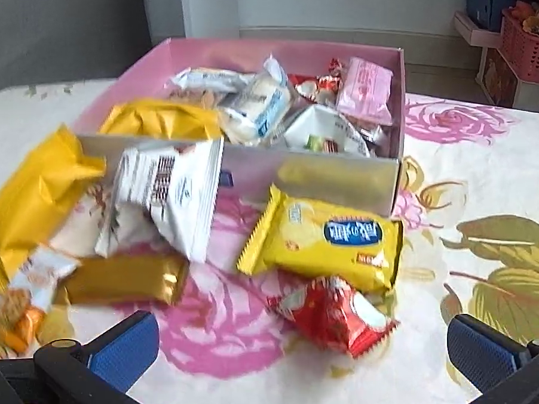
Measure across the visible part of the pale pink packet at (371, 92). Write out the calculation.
Real size ~ 3.5 cm
Opposite edges: (342, 84), (388, 97)
Size in pixels = sqrt((388 - 342)**2 + (97 - 84)**2) = 48 px
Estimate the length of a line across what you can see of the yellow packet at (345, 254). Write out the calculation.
Real size ~ 8.6 cm
Opposite edges: (254, 228), (396, 269)
Size in pixels = sqrt((396 - 254)**2 + (269 - 228)**2) = 148 px
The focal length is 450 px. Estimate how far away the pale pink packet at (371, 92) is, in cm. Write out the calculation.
Depth = focal length * real size / size in pixels = 450 * 3.5 / 48 = 32.8 cm
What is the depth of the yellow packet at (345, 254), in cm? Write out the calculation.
Depth = focal length * real size / size in pixels = 450 * 8.6 / 148 = 26.1 cm
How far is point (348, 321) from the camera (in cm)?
19.4
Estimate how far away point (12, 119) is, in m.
0.41
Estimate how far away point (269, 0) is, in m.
1.16
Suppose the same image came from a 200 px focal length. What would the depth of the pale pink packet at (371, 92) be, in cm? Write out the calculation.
Depth = focal length * real size / size in pixels = 200 * 3.5 / 48 = 14.6 cm
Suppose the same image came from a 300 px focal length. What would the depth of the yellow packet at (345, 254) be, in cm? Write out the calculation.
Depth = focal length * real size / size in pixels = 300 * 8.6 / 148 = 17.4 cm
